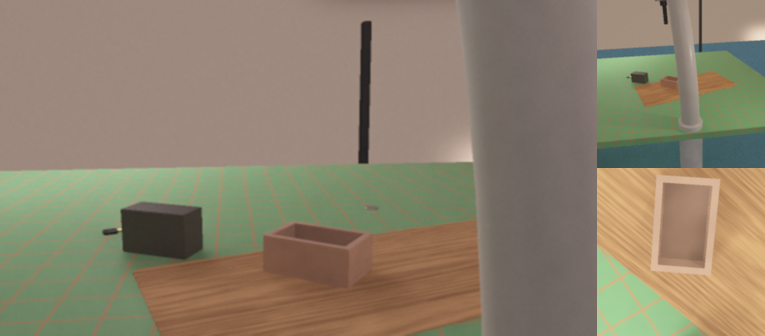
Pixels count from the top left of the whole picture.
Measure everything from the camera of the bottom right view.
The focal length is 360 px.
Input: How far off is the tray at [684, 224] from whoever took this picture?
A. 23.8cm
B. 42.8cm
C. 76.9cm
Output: B
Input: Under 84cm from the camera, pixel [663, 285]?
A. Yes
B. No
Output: A
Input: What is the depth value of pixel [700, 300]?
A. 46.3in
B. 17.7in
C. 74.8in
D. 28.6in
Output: B
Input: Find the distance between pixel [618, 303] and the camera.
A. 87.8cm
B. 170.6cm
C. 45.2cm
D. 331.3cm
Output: C
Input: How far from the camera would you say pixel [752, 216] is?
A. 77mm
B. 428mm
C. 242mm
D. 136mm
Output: B
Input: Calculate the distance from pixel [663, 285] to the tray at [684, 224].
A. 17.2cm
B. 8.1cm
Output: B
